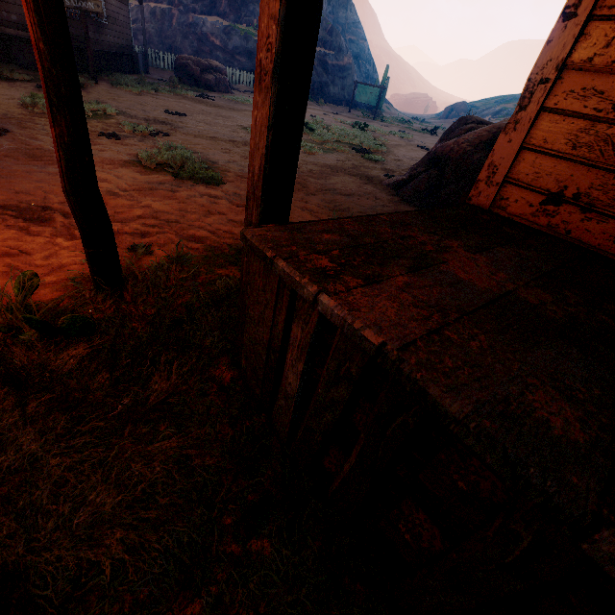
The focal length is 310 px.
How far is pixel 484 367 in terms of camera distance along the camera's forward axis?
0.79 meters

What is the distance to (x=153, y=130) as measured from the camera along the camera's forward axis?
6742 mm

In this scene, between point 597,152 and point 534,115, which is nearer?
point 597,152

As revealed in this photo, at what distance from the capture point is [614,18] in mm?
1615

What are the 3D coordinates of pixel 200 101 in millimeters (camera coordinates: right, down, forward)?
(-4119, -7923, 11820)

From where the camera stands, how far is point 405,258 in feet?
4.17

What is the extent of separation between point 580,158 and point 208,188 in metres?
4.13

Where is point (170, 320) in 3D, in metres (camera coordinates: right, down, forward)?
(-0.97, 0.09, 2.18)

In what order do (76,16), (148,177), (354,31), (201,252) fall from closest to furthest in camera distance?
(201,252)
(148,177)
(76,16)
(354,31)

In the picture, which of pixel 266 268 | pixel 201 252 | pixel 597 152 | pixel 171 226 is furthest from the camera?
pixel 171 226

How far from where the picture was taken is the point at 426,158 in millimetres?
6598

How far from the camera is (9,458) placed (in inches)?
40.8

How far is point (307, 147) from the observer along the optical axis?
27.6 ft

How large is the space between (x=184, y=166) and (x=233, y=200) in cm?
154

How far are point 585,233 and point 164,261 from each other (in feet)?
9.80

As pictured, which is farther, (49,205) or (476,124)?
(476,124)

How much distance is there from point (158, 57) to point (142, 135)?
2059 centimetres

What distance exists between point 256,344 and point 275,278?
1.50ft

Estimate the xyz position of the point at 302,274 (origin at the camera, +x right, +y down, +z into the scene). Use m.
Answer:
(-0.02, -0.11, 1.01)

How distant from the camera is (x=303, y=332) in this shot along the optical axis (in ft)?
3.88

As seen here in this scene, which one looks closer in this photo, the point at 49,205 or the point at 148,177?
the point at 49,205

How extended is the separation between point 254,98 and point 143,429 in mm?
1517

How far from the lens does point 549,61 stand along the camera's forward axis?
1831mm
